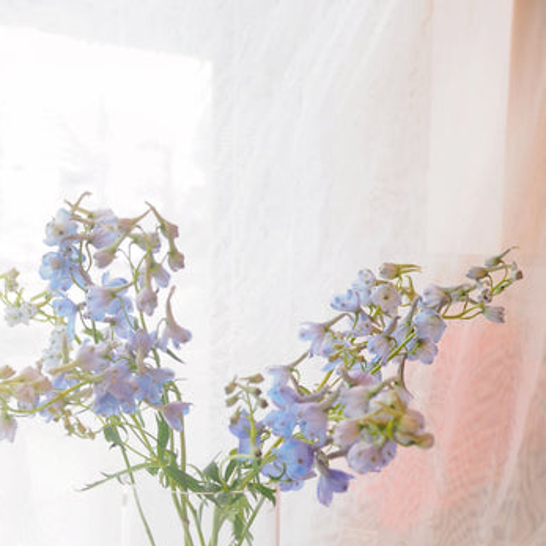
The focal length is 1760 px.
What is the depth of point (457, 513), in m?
1.56
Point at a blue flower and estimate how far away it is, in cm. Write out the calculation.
Position in the image: (172, 329)
Endpoints: (172, 288), (175, 348)
Apparent size = sqrt((175 - 172)**2 + (348 - 288)**2) = 60 px
Actual size ~ 3.8 cm
Distance = focal length * actual size / apparent size = 1760 * 3.8 / 60 = 111.5 cm
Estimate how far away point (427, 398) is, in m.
1.54
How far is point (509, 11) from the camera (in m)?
1.50
